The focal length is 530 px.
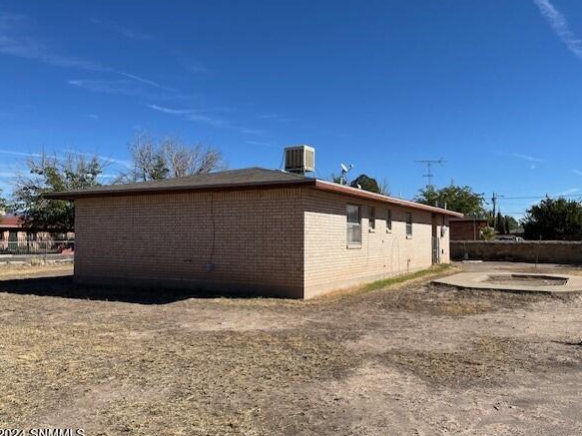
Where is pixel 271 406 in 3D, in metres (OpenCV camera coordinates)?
(-0.18, 1.69, 4.79)

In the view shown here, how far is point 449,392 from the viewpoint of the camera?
16.9 ft

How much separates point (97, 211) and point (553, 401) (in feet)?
45.6

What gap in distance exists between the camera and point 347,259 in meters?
14.8

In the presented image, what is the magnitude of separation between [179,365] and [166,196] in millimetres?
9063

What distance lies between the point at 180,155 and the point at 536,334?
40614 millimetres

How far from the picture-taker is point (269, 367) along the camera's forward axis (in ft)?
20.0

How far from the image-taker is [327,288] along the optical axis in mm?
13559

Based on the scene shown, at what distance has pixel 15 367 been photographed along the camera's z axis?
601 centimetres

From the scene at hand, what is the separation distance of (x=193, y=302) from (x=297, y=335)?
438 cm

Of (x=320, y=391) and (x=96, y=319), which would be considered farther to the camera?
(x=96, y=319)

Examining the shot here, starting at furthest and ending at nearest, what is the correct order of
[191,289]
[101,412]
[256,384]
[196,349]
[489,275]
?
1. [489,275]
2. [191,289]
3. [196,349]
4. [256,384]
5. [101,412]

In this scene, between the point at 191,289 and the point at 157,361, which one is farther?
the point at 191,289

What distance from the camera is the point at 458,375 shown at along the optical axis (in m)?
5.77

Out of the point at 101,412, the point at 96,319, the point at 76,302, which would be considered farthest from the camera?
the point at 76,302

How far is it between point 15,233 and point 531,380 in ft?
174

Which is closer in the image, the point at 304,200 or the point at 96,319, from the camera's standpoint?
the point at 96,319

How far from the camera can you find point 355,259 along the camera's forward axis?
15.3 m

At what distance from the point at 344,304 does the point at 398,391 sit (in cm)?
652

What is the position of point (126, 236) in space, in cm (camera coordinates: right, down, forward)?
(-468, 54, 1527)

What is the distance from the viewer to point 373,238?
653 inches

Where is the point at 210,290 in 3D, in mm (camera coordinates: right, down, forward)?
(-2058, 1857, 13634)

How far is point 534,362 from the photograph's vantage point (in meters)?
6.39
